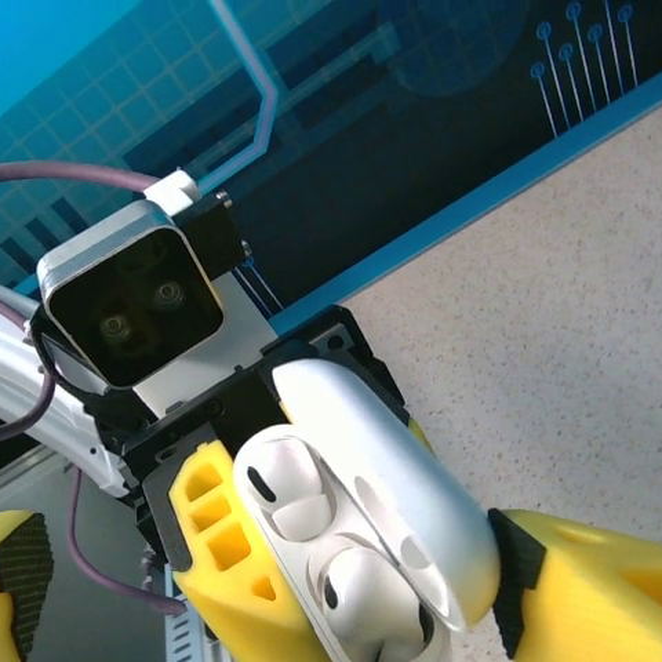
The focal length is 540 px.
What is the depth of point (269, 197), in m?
0.69
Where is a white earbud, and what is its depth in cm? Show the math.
Location: (286, 486)
Endpoints: (265, 442), (312, 537)
Apparent size = √((312 - 265)² + (537 - 442)²) = 106 px
True size ≈ 2.1 cm
Distance = focal length × true size / apparent size = 540 × 2.1 / 106 = 10.7 cm
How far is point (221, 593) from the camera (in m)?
0.12
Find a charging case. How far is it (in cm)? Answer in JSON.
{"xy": [399, 504], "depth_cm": 8.5}
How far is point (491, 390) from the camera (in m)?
0.50
